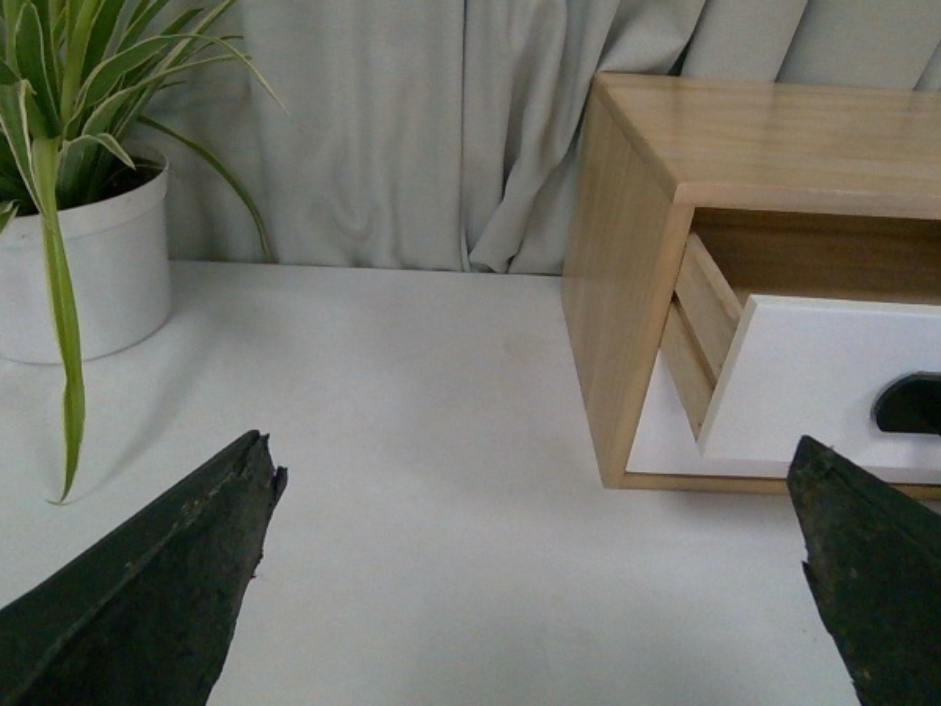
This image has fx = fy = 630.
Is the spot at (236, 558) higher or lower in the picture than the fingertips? Lower.
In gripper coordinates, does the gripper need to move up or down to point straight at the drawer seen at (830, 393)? Down.
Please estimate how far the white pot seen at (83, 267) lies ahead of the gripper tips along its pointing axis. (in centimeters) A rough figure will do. Roughly 33 centimeters.
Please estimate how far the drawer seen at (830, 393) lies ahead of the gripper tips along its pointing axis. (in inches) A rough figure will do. Roughly 5 inches.
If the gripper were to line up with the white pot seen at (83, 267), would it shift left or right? Left.
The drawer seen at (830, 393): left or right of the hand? Right.
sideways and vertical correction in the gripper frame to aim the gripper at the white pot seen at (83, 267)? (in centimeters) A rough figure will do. Left 28 centimeters, down 11 centimeters.
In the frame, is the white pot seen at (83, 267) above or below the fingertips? Above.
